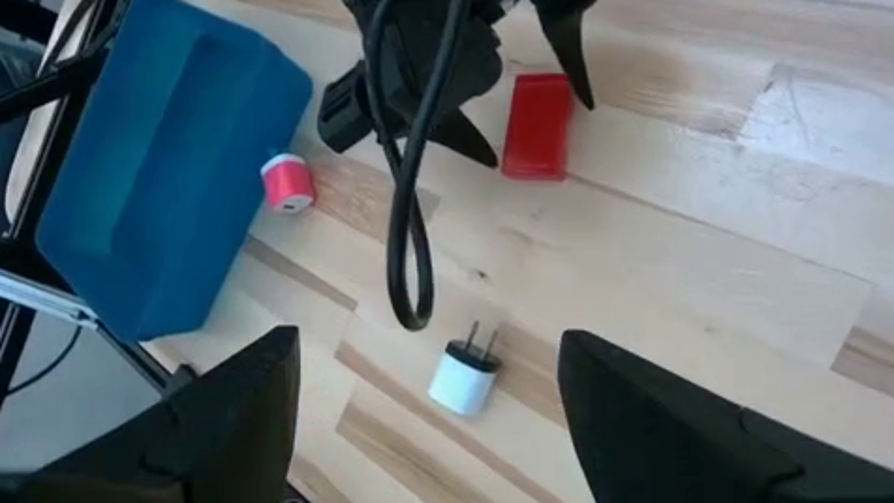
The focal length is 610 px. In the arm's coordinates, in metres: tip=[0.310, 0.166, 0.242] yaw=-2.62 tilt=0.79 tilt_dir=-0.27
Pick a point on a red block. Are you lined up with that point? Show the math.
Red block: at (543, 96)
Where the gripper would land if it went straight down: (679, 354)
Gap right in the picture ≈ -0.058 m
Gap up in the picture ≈ 0.150 m
Picture right, in the arm's axes = (cos(yaw), sin(yaw)) = (cos(-2.62), sin(-2.62)) = (-0.867, -0.498)
Picture up, in the arm's axes = (-sin(yaw), cos(yaw)) = (0.498, -0.867)
Move = gap right * picture right + gap up * picture up = -0.058 * (-0.867, -0.498) + 0.150 * (0.498, -0.867) = (0.125, -0.101) m
New position = tip + move = (0.310, 0.166) + (0.125, -0.101) = (0.435, 0.065) m
Distance to move = sqrt(0.125^2 + (-0.101)^2) = 0.161 m
Lined up (within 0.02 m)? 0.161 >= 0.02, so no
